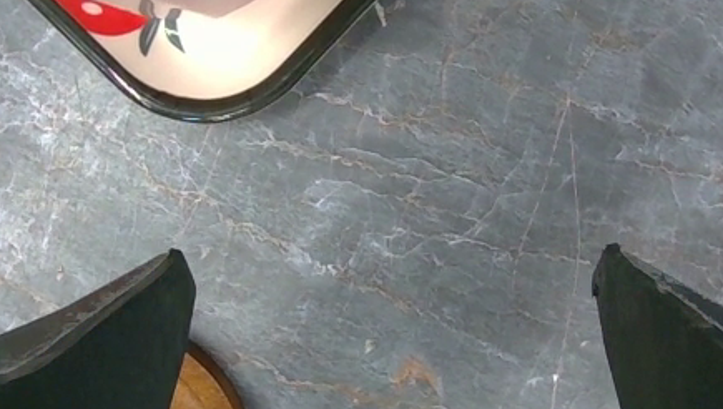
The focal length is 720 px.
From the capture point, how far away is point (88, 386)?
103 mm

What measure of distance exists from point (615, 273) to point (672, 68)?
15.7cm

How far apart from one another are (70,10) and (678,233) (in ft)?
0.78

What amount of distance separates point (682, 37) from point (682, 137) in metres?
0.04

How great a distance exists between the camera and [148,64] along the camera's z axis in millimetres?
265

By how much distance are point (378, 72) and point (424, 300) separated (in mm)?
89

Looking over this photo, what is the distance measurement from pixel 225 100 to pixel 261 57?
2.2 centimetres

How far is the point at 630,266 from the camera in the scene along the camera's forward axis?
12.9cm

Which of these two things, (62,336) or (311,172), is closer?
(62,336)

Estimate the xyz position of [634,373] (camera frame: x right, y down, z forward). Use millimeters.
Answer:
(48, 30, 124)

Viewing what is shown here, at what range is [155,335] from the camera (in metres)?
0.13

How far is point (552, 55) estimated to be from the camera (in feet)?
0.87

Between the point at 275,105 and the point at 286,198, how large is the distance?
36 mm

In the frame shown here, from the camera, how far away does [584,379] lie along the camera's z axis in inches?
10.86

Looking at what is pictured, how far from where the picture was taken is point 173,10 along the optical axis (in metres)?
0.27

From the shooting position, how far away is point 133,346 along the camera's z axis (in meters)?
0.12

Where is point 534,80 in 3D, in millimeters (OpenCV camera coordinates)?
(65, -47, 267)

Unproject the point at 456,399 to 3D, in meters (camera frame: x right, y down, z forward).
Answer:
(0.037, 0.076, 0.280)

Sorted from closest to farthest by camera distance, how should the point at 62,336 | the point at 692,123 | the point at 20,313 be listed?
the point at 62,336, the point at 692,123, the point at 20,313

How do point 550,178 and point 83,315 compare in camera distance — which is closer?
point 83,315

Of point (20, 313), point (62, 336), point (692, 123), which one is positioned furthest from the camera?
point (20, 313)

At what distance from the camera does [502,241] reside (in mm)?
273

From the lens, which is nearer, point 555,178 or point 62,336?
point 62,336
